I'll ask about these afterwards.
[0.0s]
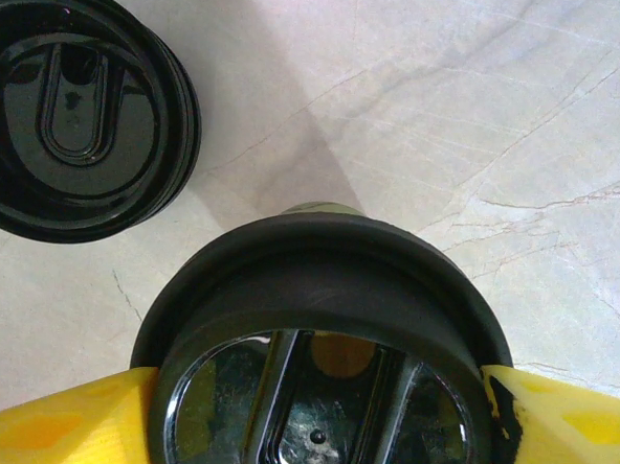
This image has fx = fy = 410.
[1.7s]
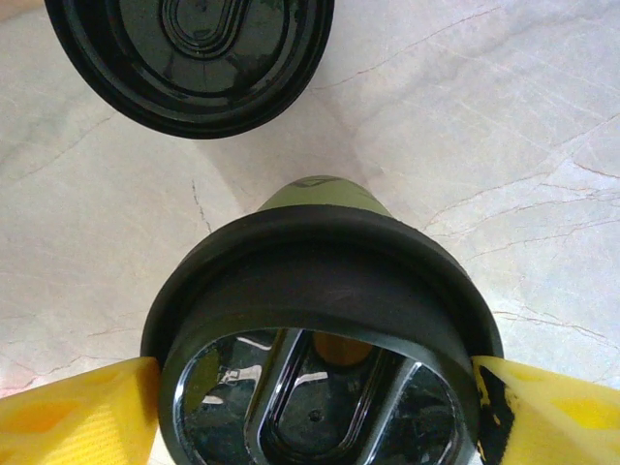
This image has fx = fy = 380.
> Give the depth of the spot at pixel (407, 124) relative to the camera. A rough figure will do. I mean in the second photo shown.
Approx. 0.17 metres
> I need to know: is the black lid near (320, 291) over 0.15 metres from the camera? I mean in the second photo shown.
Nope
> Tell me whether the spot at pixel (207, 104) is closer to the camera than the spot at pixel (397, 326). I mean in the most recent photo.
Nope
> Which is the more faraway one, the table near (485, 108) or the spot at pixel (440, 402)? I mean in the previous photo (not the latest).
The table near (485, 108)
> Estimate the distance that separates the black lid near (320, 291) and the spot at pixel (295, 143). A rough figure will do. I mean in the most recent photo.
Approx. 0.12 metres
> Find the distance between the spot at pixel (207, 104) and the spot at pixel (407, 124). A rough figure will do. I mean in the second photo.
Approx. 0.09 metres
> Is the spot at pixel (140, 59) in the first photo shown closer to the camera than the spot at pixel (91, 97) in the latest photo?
Yep
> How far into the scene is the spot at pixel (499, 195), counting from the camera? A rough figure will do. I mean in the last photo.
Approx. 0.18 metres
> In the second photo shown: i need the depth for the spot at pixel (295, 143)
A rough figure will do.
Approx. 0.18 metres
